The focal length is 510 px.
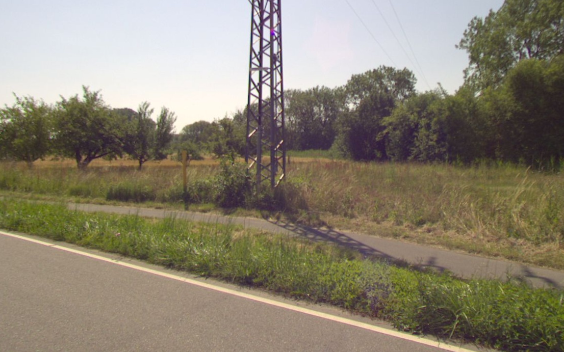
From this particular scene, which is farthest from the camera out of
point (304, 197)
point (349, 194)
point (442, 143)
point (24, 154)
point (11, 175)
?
point (442, 143)

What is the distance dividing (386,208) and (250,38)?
7.18 meters

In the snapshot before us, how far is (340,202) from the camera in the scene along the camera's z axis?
46.6 feet

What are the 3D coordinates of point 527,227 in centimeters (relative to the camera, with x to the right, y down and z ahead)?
(482, 97, 999)

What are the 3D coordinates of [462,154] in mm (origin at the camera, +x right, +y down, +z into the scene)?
(13385, -1541, 37408)

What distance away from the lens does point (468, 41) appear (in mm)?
57622

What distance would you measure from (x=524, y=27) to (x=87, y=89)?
37.2 m

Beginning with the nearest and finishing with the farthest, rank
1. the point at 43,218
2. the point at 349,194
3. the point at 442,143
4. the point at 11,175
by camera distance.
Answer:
the point at 43,218, the point at 349,194, the point at 11,175, the point at 442,143

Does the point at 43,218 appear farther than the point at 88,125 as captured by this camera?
No

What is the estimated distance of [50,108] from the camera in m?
33.5

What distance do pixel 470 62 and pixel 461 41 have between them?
19.7 feet

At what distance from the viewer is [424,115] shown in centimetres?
4160

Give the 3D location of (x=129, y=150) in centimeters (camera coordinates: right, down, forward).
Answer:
(-1085, -183, 3651)

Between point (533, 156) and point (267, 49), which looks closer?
point (267, 49)

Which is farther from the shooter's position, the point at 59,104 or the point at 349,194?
the point at 59,104

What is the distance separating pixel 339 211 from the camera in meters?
13.9

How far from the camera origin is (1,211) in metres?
11.3

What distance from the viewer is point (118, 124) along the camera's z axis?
39175 millimetres

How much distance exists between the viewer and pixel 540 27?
43.9 m

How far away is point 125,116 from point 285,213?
2855 centimetres

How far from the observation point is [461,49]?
57221mm

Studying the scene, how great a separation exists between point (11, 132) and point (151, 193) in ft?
67.2

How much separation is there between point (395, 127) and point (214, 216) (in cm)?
3116
